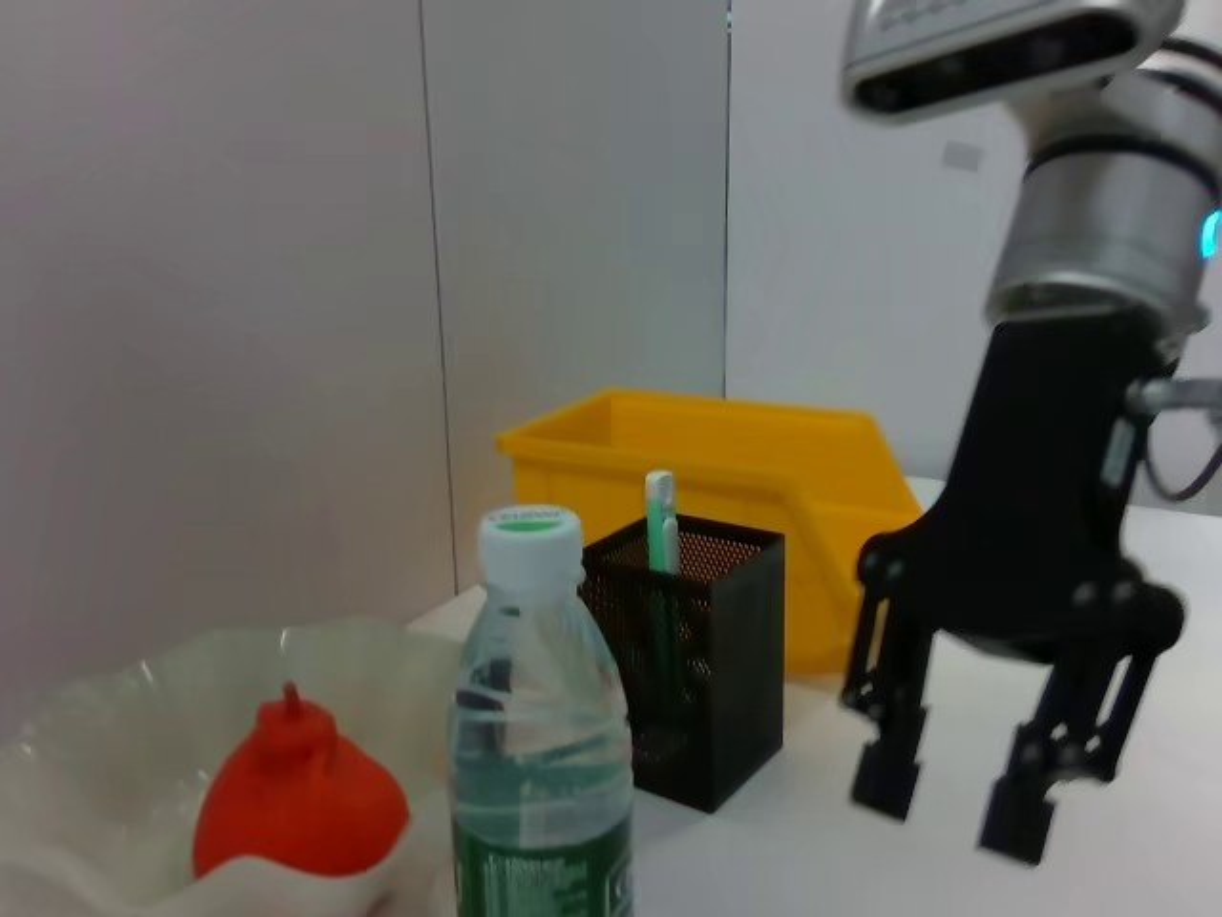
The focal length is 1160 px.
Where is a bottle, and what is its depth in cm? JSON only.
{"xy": [541, 740], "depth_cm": 34.8}
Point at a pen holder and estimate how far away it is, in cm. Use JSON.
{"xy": [697, 635], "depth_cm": 49.3}
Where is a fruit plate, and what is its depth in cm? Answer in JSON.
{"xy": [107, 772], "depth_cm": 50.9}
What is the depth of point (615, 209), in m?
0.874
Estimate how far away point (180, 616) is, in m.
0.571
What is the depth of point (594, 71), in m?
0.823
